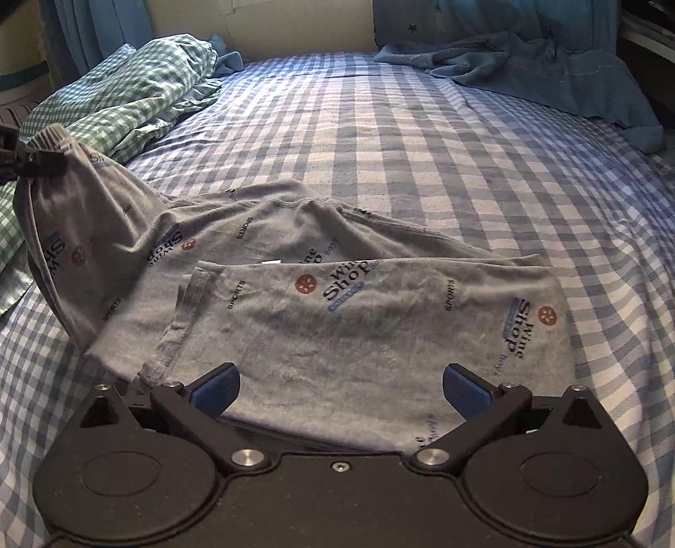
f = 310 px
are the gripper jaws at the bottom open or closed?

open, spread apart

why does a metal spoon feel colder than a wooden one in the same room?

Metal conducts heat away from your hand faster than wood does.

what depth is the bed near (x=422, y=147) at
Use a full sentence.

Looking through the camera, the bed near (x=422, y=147) is about 39.4 cm away.

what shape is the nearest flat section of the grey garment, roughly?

roughly rectangular

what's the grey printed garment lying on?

It's lying on a bed with a blue and white checked cover.

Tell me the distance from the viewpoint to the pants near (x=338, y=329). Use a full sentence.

The pants near (x=338, y=329) appears at a camera distance of 21.5 cm.

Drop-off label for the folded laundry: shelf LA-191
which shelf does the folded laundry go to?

shelf LA-191

